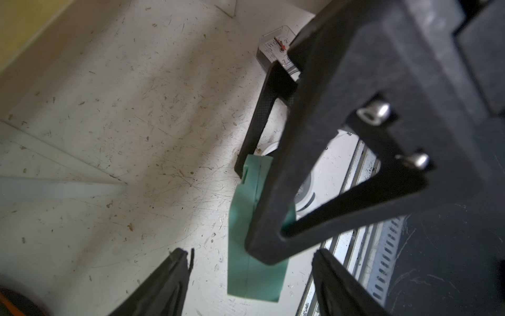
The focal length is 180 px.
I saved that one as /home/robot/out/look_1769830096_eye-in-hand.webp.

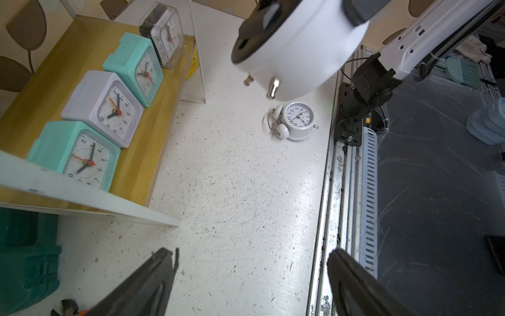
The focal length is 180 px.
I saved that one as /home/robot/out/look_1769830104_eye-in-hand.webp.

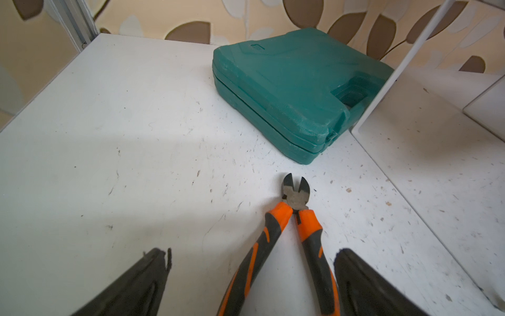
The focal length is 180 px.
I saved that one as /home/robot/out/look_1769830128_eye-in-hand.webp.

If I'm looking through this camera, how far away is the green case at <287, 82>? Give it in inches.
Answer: 8.4 in
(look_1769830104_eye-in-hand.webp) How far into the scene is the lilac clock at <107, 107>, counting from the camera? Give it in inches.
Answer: 7.3 in
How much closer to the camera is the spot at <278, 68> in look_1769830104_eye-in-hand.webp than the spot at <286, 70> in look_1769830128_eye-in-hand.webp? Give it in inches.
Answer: 5.4 in
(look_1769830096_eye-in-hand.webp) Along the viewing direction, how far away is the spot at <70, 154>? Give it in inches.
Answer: 7.5 in
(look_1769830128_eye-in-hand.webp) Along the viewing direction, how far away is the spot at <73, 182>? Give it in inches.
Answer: 6.6 in
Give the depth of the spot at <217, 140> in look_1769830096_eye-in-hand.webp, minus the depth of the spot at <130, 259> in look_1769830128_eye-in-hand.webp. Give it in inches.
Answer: 3.9 in
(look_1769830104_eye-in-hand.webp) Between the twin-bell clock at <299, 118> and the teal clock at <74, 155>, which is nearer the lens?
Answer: the teal clock
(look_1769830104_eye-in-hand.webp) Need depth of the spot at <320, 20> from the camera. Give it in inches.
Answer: 3.2 in
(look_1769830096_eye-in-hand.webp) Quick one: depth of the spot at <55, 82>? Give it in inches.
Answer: 7.7 in
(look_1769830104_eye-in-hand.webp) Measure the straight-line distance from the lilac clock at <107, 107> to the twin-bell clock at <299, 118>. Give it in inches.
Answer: 14.3 in
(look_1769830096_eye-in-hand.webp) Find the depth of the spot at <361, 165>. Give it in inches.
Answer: 11.7 in
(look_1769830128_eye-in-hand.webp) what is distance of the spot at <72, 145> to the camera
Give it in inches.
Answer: 7.5 in
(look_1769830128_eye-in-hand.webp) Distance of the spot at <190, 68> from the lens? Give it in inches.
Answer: 12.3 in
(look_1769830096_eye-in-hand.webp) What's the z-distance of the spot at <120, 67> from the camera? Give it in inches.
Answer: 8.6 in
